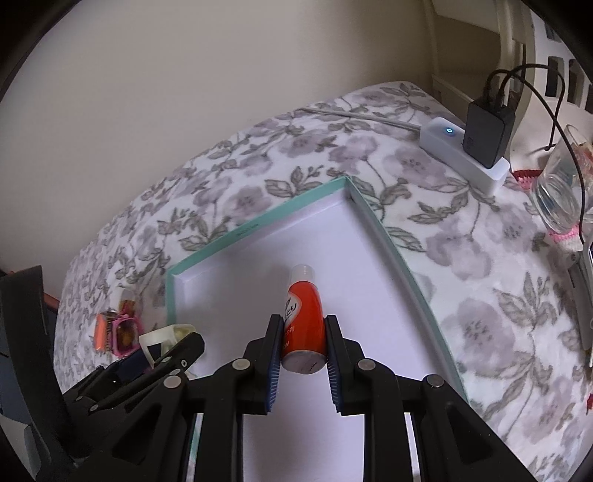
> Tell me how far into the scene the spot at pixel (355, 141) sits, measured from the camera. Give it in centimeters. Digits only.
26.9
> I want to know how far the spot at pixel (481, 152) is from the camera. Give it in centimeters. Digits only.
15.5
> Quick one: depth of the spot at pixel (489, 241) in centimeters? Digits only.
16.2
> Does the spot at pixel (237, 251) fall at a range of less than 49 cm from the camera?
Yes.
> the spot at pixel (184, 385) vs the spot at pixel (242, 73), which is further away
spot at pixel (242, 73)
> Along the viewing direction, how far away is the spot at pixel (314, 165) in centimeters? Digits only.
27.3
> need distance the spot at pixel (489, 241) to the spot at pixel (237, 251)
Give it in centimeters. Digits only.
26.3
